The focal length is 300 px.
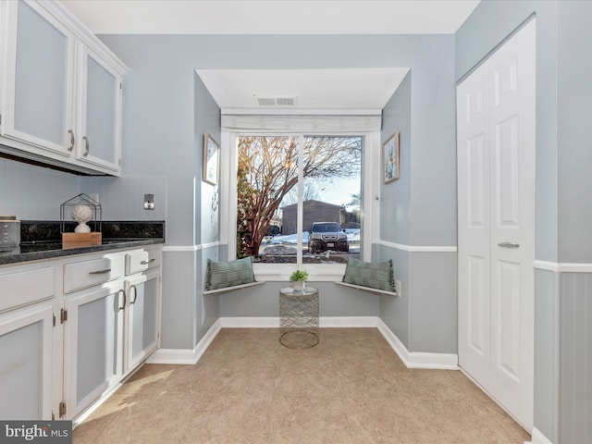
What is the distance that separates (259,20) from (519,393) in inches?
114

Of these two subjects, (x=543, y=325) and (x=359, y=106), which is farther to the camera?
(x=359, y=106)

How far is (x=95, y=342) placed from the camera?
1.62 m

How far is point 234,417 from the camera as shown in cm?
170

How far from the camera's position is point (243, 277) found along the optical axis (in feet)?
9.49

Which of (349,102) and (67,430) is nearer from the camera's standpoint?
(67,430)

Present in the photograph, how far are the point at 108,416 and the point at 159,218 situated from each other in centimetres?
130

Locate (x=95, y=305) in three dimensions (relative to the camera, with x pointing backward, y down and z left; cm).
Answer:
(-162, 45, 107)

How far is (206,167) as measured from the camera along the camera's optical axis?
2.61 meters

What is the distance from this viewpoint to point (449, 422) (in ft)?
5.47

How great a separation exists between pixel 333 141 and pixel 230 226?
1.44 m

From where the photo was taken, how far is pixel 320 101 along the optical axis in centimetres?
297

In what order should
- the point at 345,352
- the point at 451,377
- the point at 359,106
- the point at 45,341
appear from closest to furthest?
the point at 45,341 → the point at 451,377 → the point at 345,352 → the point at 359,106

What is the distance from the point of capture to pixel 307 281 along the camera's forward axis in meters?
3.20

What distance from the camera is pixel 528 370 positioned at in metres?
1.57

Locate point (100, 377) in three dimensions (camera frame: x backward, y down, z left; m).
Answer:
(-1.66, 0.86, 1.07)

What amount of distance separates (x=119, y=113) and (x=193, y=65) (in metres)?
0.68

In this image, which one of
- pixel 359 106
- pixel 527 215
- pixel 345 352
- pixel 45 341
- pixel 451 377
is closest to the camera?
pixel 45 341

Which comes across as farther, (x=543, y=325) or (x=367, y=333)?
(x=367, y=333)

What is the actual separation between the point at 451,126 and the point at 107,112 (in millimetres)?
2542

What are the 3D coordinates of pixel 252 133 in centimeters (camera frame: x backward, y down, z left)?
(-322, -94, 46)

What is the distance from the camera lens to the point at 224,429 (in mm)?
1596

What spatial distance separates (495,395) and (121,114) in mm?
3212
